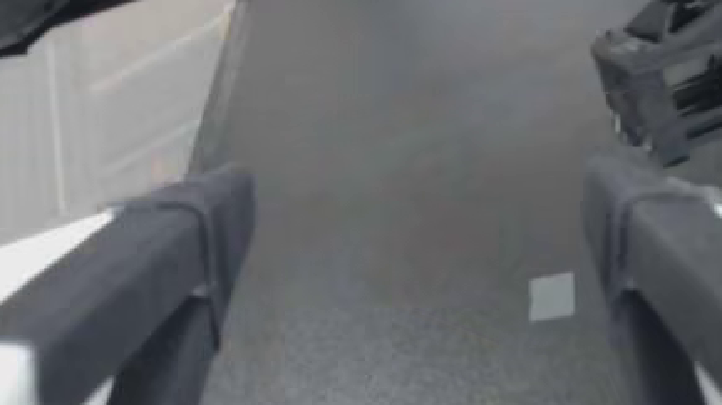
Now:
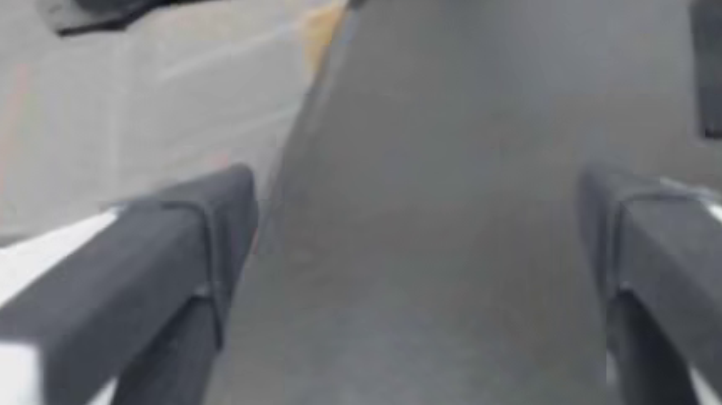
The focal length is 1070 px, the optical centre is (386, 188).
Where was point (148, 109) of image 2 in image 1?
[80, 126]
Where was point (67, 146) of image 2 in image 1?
[5, 175]
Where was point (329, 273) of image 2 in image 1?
[249, 265]
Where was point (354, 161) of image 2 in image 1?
[262, 150]
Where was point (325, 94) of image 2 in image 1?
[227, 88]
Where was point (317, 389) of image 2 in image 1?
[249, 381]
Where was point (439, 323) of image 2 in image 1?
[360, 298]
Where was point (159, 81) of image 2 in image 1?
[88, 96]
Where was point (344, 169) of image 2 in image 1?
[253, 160]
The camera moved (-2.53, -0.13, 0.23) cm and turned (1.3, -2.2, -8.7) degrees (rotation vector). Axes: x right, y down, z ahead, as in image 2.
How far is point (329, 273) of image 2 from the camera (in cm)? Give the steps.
In image 1: (249, 265)
Lens distortion: small
Corrected for the turn = (249, 265) rotated by (-1.3, 2.2, 8.7) degrees = (278, 271)
Shift in x = 278 - 329 = -51 px
Pixels from centre = 278 - 386 = -108 px
Depth = (focal length × move right - pixels from centre × move ahead) / shift = (1070 × (-2.53) - (-108) × 0.23) / (-51) = (-2707.1 - (-24.84)) / (-51) = -2682.26 / (-51) = 52.6 cm
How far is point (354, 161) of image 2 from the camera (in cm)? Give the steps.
In image 1: (262, 150)
Lens distortion: small
Corrected for the turn = (262, 150) rotated by (-1.3, 2.2, 8.7) degrees = (309, 159)
Shift in x = 309 - 354 = -45 px
Pixels from centre = 309 - 386 = -77 px
Depth = (focal length × move right - pixels from centre × move ahead) / shift = (1070 × (-2.53) - (-77) × 0.23) / (-45) = (-2707.1 - (-17.71)) / (-45) = -2689.39 / (-45) = 59.8 cm
